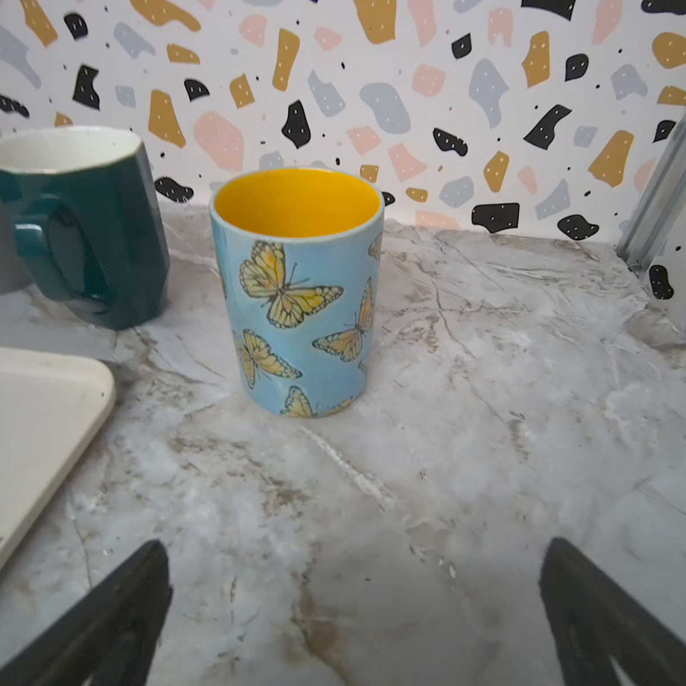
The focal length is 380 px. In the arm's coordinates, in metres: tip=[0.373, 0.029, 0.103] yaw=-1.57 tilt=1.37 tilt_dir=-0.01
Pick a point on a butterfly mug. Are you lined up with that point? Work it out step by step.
Butterfly mug: at (298, 222)
Spot straight below the gripper: (342, 672)
Offset right in the image ≈ -0.038 m
Offset up in the image ≈ 0.179 m
Image right, in the arm's axes = (cos(yaw), sin(yaw)) = (cos(-1.57), sin(-1.57)) = (0.001, -1.000)
Image up, in the arm's axes = (-sin(yaw), cos(yaw)) = (1.000, 0.001)
Move = offset right * image right + offset up * image up = -0.038 * (0.001, -1.000) + 0.179 * (1.000, 0.001) = (0.179, 0.038) m
New position = tip + move = (0.373, 0.029) + (0.179, 0.038) = (0.552, 0.067) m
Length of the move = sqrt(0.179^2 + 0.038^2) = 0.183 m
Lined up (within 0.02 m)? 0.183 >= 0.02, so no
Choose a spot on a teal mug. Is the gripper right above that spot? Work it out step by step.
Teal mug: at (69, 177)
Spot straight below the gripper: (342, 672)
Offset right in the image ≈ -0.160 m
Offset up in the image ≈ 0.170 m
Image right, in the arm's axes = (cos(yaw), sin(yaw)) = (cos(-1.57), sin(-1.57)) = (0.001, -1.000)
Image up, in the arm's axes = (-sin(yaw), cos(yaw)) = (1.000, 0.001)
Move = offset right * image right + offset up * image up = -0.160 * (0.001, -1.000) + 0.170 * (1.000, 0.001) = (0.170, 0.160) m
New position = tip + move = (0.373, 0.029) + (0.170, 0.160) = (0.543, 0.189) m
Length of the move = sqrt(0.170^2 + 0.160^2) = 0.233 m
Lined up (within 0.02 m)? 0.233 >= 0.02, so no
